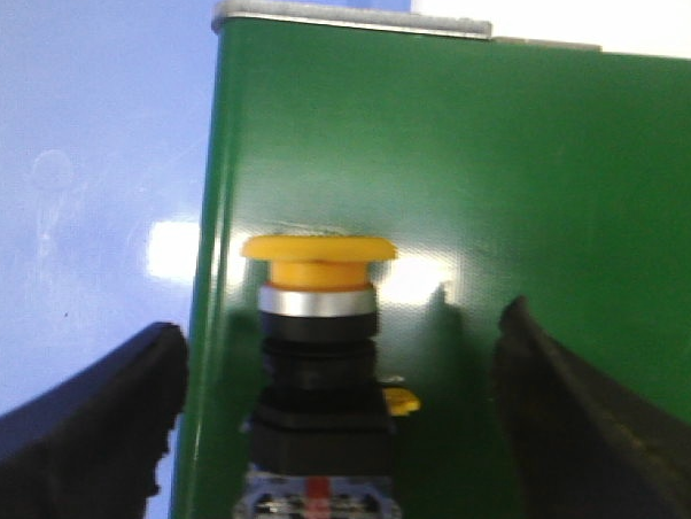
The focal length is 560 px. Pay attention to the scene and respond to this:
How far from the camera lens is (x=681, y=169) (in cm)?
16.0

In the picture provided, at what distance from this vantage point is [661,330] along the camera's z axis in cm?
16.0

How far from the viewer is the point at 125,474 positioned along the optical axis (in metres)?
0.098

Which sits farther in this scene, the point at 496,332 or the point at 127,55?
the point at 127,55

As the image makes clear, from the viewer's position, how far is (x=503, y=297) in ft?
0.520

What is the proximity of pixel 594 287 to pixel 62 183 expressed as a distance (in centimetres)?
19.7

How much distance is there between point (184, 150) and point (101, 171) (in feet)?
0.110

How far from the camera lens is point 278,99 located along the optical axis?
0.159m

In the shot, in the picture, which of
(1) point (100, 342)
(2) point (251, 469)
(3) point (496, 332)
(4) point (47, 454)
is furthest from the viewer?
(1) point (100, 342)

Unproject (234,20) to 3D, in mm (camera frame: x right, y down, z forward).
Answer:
(-32, -68, 158)

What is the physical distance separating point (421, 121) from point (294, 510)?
0.342 feet

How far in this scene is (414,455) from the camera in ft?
0.514

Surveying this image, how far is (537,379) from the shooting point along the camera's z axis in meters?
0.103

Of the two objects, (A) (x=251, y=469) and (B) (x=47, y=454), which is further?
(A) (x=251, y=469)

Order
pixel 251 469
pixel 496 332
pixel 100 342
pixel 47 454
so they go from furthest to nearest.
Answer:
pixel 100 342 > pixel 496 332 > pixel 251 469 > pixel 47 454

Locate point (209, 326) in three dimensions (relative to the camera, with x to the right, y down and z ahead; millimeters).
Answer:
(-38, 19, 158)

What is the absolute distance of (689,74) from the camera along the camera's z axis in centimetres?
16.1

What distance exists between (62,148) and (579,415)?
0.213 meters

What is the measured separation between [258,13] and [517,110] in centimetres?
7.9

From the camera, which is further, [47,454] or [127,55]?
[127,55]

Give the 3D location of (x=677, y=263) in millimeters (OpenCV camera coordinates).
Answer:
(94, 1, 160)

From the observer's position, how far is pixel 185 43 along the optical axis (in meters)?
0.226
